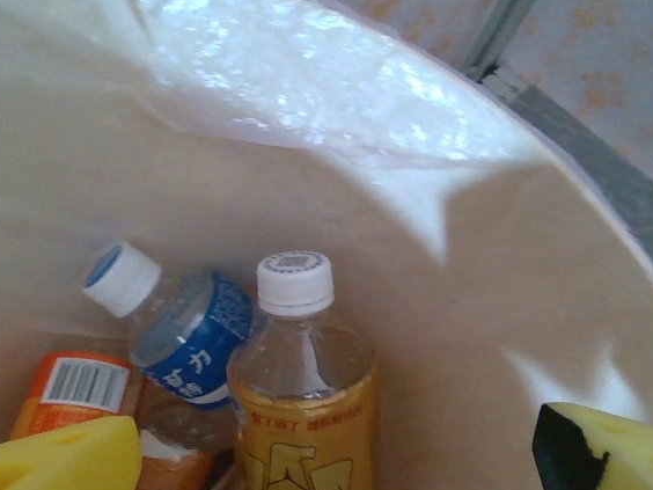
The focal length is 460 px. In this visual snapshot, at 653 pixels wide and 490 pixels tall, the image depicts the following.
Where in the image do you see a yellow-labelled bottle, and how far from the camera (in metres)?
[306,408], 0.162 metres

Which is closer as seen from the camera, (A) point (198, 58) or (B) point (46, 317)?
(A) point (198, 58)

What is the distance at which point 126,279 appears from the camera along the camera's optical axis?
20.6 cm

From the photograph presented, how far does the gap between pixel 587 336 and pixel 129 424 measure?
0.368 ft

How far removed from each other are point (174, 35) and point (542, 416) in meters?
0.132

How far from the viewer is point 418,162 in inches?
5.36

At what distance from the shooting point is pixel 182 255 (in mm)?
228

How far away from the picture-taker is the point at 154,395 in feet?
0.772

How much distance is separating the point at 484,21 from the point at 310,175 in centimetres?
50.7

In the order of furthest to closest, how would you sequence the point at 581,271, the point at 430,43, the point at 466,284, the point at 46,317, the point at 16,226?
the point at 430,43 > the point at 46,317 > the point at 16,226 > the point at 466,284 > the point at 581,271

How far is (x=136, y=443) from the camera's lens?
0.094 m

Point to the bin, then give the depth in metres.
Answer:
[485, 327], 0.151 metres

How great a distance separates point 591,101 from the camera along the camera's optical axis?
0.562 m

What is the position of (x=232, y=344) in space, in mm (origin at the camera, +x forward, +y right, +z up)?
(219, -45, -48)

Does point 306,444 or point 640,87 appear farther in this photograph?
point 640,87

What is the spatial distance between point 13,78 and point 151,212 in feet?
0.259

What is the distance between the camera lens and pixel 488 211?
0.434 feet

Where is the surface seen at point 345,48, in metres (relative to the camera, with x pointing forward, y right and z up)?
(0.123, 0.005, 0.053)

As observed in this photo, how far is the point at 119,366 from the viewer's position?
23.3 centimetres
